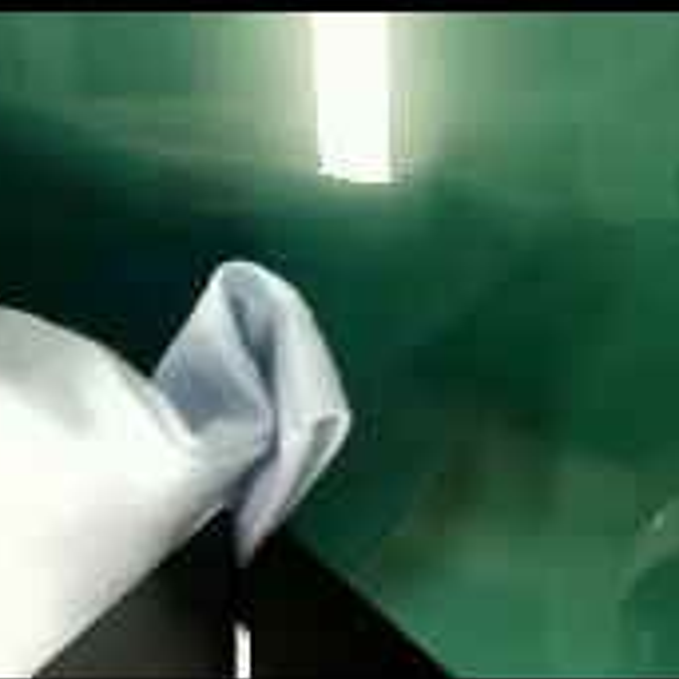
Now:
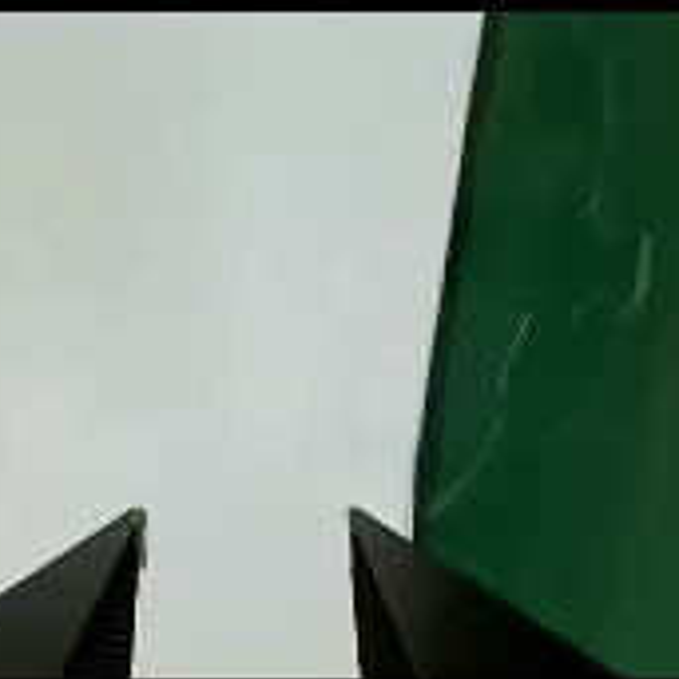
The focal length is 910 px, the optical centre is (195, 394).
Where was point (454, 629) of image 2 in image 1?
on the gripper
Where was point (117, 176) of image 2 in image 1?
out of view
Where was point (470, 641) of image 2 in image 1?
on the gripper
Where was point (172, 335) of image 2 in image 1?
out of view
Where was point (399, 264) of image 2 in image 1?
out of view
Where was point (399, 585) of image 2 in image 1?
on the gripper
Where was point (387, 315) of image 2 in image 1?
out of view
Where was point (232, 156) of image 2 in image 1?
out of view
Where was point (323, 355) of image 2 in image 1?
out of view
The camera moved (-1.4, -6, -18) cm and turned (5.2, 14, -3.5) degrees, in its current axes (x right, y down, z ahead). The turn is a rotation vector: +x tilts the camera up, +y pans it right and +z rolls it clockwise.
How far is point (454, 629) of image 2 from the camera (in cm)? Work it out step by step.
In image 1: it moves with the camera, so can't triangulate
Depth by eye ≈ 11.5 cm
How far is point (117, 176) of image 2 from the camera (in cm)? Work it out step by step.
In image 1: out of view, so can't triangulate
Depth by eye ≈ 32.4 cm
